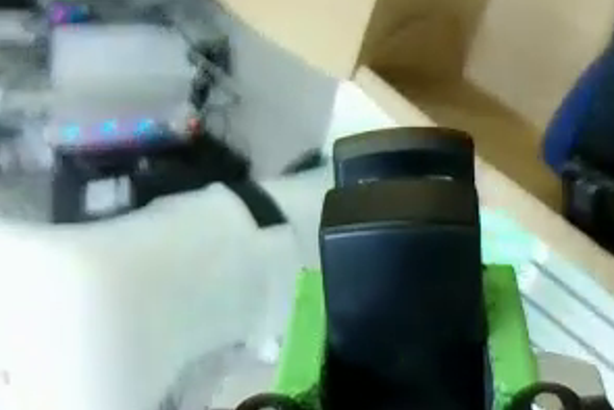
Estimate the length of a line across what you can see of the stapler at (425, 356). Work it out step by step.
Real span ≈ 2.7 cm
Opposite edges: (325, 358), (485, 355)
Span in pixels = √((485 − 325)² + (358 − 355)²) = 160 px
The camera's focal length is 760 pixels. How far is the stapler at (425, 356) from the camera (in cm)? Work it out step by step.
Distance from the camera = focal length × real span ÷ span in pixels = 760 × 2.7 ÷ 160 = 12.8 cm
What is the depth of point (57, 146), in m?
1.955
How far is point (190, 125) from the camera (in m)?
2.258
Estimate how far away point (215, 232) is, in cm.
46.5
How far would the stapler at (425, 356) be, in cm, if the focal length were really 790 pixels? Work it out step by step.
Distance from the camera = focal length × real span ÷ span in pixels = 790 × 2.7 ÷ 160 = 13.3 cm
